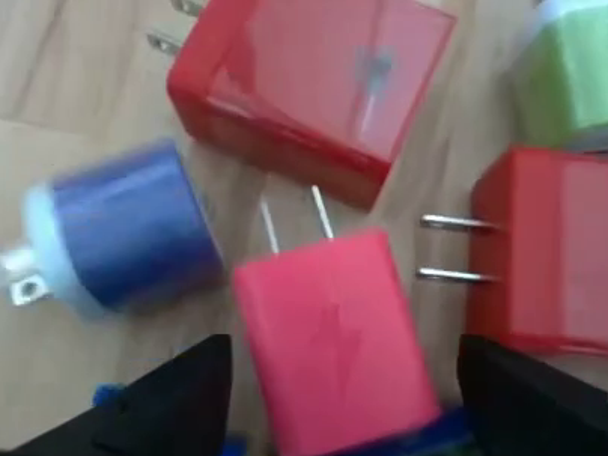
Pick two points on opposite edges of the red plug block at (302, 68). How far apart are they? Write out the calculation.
True size ~ 5.1 cm
Opposite edges: (198, 23), (412, 116)
Apparent size = sqrt((412 - 198)**2 + (116 - 23)**2) = 233 px
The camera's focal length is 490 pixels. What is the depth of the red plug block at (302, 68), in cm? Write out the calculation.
Depth = focal length * true size / apparent size = 490 * 5.1 / 233 = 10.7 cm
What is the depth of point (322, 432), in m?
0.08
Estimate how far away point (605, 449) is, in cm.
6.1
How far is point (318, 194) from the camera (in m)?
0.13
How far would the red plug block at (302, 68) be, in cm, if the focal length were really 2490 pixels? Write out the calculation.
Depth = focal length * true size / apparent size = 2490 * 5.1 / 233 = 54.5 cm
